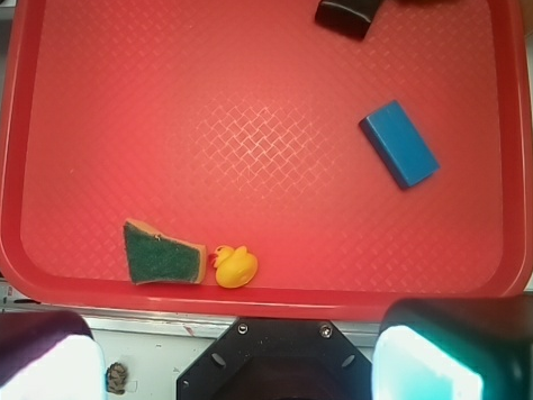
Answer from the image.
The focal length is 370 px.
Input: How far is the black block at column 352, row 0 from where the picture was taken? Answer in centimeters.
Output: roughly 27.7cm
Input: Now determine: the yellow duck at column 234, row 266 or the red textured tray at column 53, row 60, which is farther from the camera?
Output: the red textured tray
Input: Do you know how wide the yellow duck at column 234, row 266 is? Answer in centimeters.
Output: roughly 3.2cm
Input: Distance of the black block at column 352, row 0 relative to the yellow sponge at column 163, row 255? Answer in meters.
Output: roughly 0.239m
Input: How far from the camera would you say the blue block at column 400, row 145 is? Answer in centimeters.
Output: roughly 27.2cm
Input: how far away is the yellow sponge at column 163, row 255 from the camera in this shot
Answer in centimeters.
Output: roughly 25.7cm
